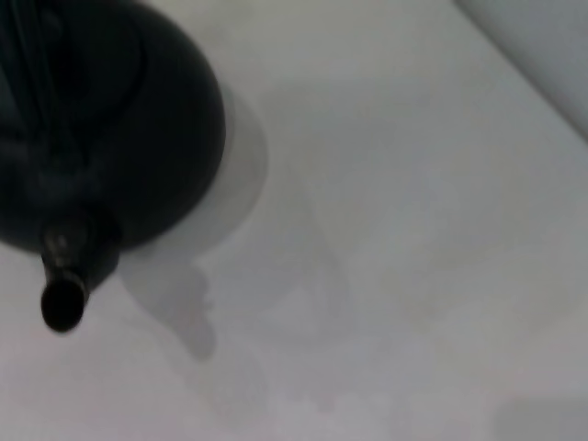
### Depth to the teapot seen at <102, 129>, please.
23.1 cm or so.

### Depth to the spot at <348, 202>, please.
30.3 cm or so.

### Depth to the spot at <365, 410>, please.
25.7 cm or so.

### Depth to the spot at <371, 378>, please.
26.3 cm or so.

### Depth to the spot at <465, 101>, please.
33.3 cm or so.

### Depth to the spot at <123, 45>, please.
24.1 cm or so.

